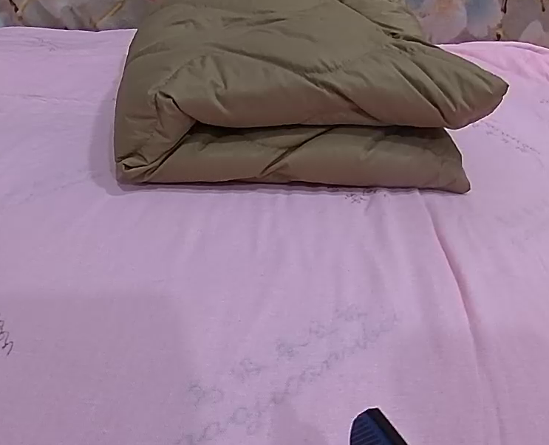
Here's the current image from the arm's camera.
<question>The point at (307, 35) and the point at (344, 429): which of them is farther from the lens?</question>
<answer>point at (307, 35)</answer>
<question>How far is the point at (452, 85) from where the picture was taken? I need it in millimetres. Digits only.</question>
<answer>276</answer>
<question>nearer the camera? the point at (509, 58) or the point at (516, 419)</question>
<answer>point at (516, 419)</answer>
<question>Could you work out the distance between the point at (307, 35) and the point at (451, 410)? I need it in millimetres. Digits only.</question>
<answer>243</answer>
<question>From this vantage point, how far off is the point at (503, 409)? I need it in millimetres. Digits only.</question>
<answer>163</answer>
